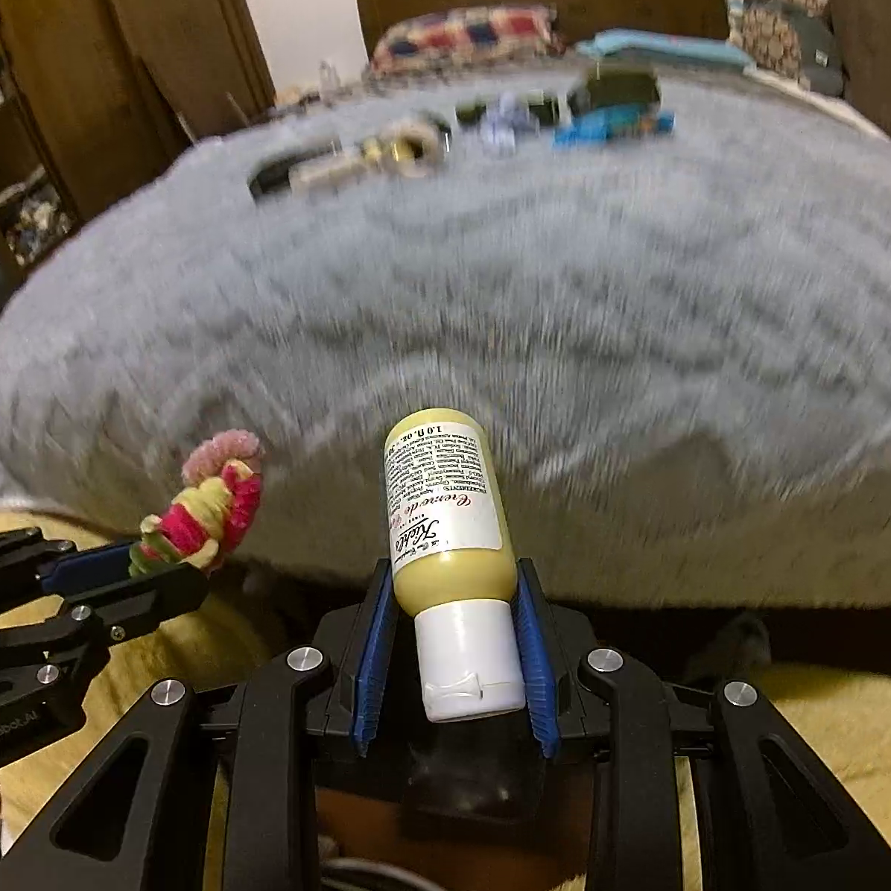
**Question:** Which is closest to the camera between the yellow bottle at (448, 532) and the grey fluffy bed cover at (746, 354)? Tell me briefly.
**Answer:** The yellow bottle, by the look of it.

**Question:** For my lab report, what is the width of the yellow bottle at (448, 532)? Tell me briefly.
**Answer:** About 0.027 meters, judging by the image.

